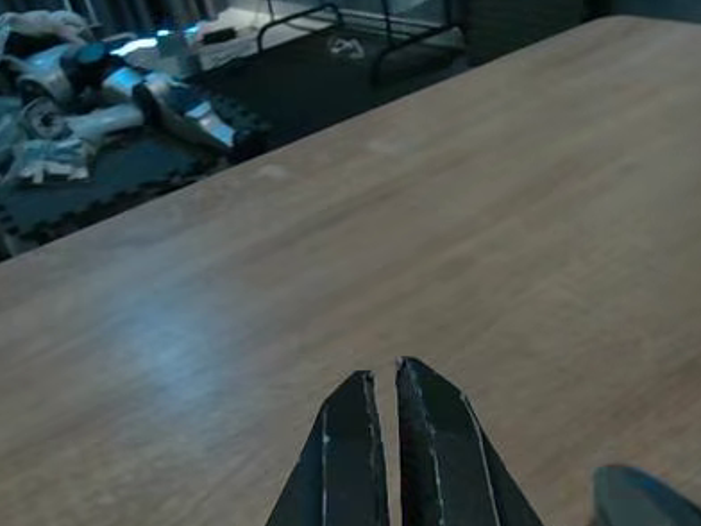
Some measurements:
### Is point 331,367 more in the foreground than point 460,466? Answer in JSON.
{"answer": false}

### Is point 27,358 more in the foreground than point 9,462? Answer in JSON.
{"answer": false}

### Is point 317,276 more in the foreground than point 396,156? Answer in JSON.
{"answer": true}

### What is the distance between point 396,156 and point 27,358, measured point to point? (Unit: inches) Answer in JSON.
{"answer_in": 11.9}

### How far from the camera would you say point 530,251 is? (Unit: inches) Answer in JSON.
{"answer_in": 16.9}

